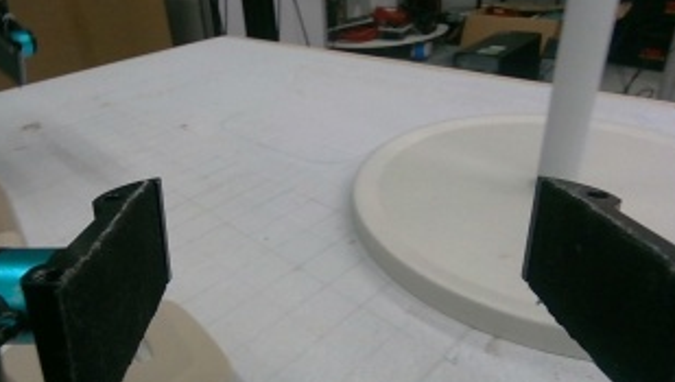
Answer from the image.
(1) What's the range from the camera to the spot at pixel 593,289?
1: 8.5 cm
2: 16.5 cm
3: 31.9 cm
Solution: 1
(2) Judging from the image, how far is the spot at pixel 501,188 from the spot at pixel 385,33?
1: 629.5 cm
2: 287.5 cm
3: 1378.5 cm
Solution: 2
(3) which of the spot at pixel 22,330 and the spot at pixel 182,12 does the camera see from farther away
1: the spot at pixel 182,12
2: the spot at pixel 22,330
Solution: 1
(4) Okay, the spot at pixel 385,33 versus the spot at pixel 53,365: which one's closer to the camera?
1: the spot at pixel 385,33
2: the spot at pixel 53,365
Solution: 2
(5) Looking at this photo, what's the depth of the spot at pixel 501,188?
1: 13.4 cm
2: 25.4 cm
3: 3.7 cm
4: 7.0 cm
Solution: 2
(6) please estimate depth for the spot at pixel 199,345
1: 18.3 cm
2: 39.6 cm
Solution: 1
